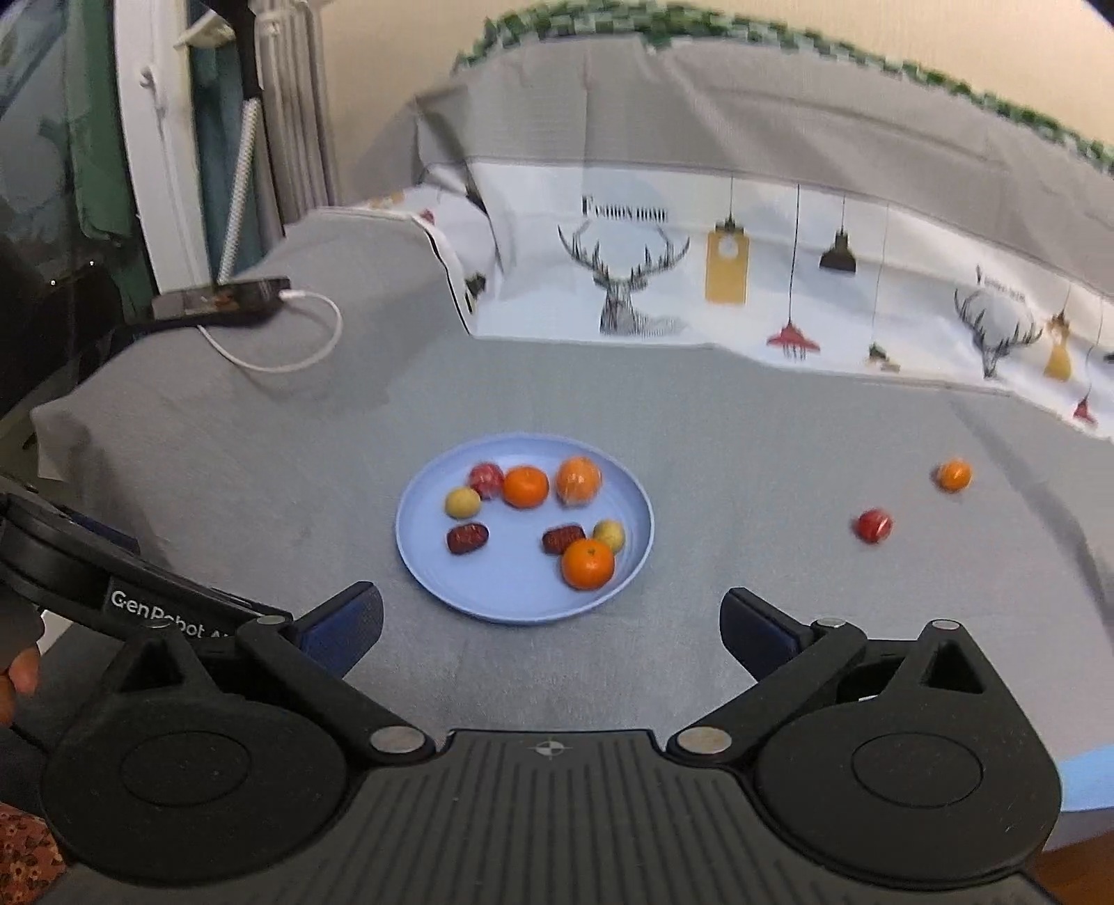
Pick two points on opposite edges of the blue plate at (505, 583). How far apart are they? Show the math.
Real size ≈ 19.6 cm
Edge pixels: (395, 529), (654, 529)
Size in pixels = 654 - 395 = 259 px
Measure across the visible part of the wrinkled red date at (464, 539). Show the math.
Real size ≈ 3.3 cm
Edge pixels: (447, 545), (488, 531)
Size in pixels = √((488 - 447)² + (545 - 531)²) = 43 px
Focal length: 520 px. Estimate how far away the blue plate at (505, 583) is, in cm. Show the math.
Depth = focal length × real size / size in pixels = 520 × 19.6 / 259 = 39.4 cm
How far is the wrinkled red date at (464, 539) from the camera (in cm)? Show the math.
Depth = focal length × real size / size in pixels = 520 × 3.3 / 43 = 39.9 cm
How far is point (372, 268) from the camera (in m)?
0.503
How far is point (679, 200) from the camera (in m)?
0.658
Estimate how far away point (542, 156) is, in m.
0.665
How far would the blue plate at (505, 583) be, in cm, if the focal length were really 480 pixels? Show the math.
Depth = focal length × real size / size in pixels = 480 × 19.6 / 259 = 36.3 cm
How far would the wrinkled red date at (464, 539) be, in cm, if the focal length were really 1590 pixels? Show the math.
Depth = focal length × real size / size in pixels = 1590 × 3.3 / 43 = 122.0 cm
